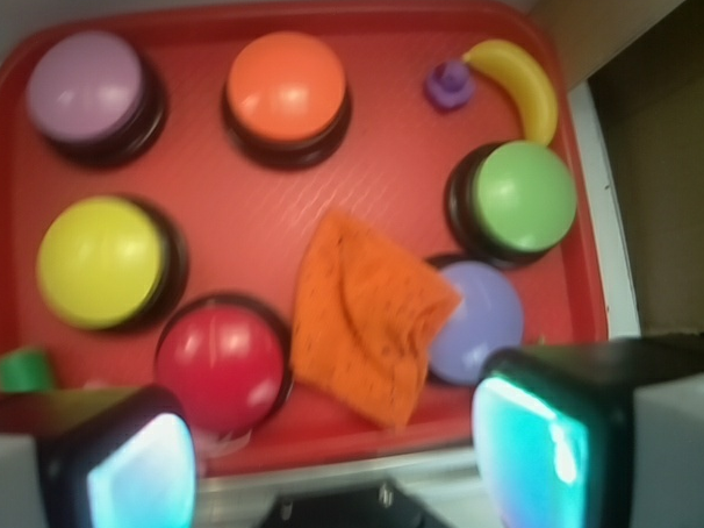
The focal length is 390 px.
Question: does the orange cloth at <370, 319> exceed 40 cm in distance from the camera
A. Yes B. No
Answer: B. No

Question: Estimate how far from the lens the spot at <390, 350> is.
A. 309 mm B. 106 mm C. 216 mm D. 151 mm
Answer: C. 216 mm

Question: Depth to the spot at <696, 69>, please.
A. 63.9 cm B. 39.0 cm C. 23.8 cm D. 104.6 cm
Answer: C. 23.8 cm

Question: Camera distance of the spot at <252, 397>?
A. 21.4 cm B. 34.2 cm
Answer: A. 21.4 cm

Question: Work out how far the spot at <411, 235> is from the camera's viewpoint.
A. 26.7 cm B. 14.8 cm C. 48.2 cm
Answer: A. 26.7 cm

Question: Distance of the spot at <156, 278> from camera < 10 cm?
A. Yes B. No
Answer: B. No

